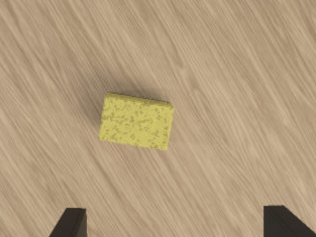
Does the TCP fall short of the sponge after 100 mm along its heading? Write 1 for yes and 0 for no.
Answer:
1
Compared with the jaws, is the sponge on the left or the right? Tell me briefly.
Answer:
Should be left.
